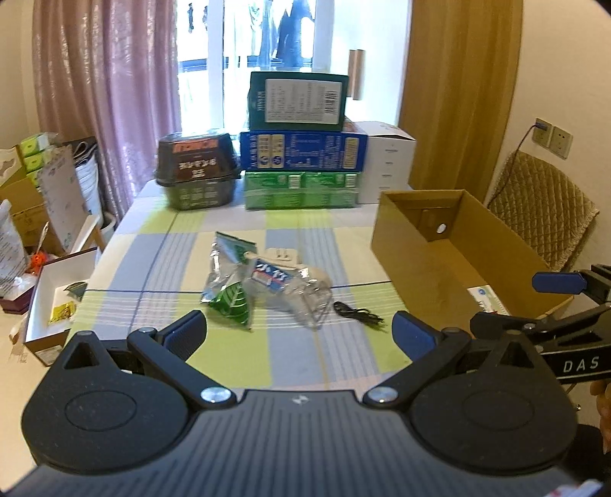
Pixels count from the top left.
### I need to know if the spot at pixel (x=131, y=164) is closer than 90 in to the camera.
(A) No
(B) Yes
(B) Yes

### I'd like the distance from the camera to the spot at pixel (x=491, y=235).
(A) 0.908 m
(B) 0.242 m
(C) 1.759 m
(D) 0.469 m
(D) 0.469 m

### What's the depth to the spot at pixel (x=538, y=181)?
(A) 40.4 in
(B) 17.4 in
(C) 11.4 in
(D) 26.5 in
(D) 26.5 in

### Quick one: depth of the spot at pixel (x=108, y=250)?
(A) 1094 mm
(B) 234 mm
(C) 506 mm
(C) 506 mm

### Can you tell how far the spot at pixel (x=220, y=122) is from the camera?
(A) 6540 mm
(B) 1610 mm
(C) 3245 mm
(B) 1610 mm

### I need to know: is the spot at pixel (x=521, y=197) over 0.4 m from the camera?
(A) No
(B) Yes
(B) Yes

